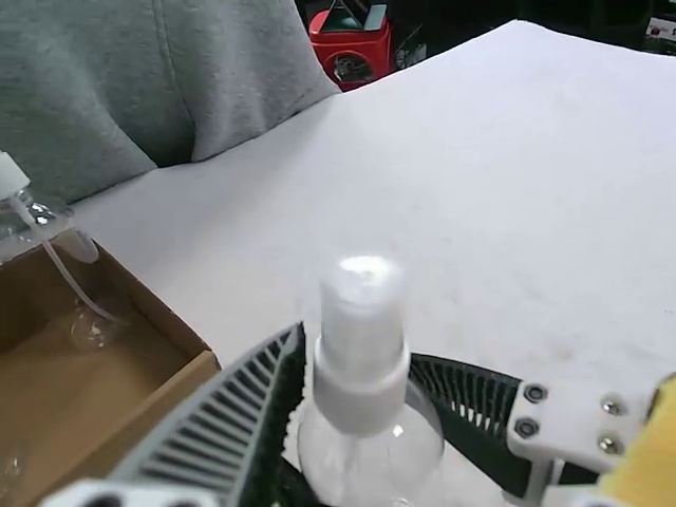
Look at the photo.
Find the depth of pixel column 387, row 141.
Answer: 0.508 metres.
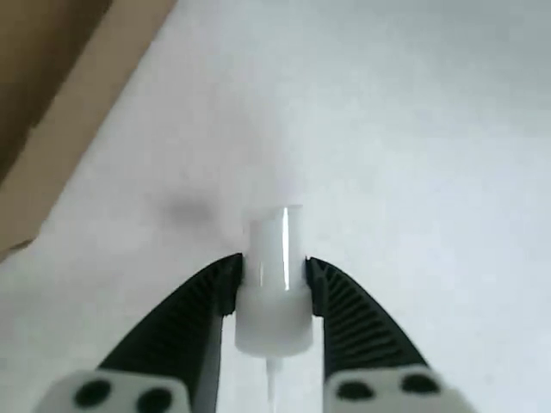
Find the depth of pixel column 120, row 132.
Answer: 0.144 metres.
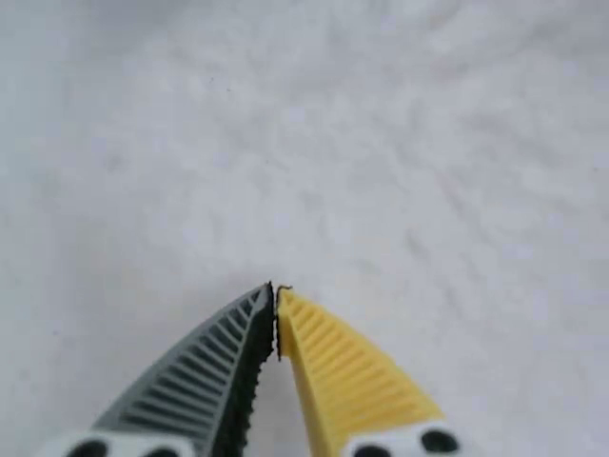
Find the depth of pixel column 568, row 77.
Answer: 0.138 metres.
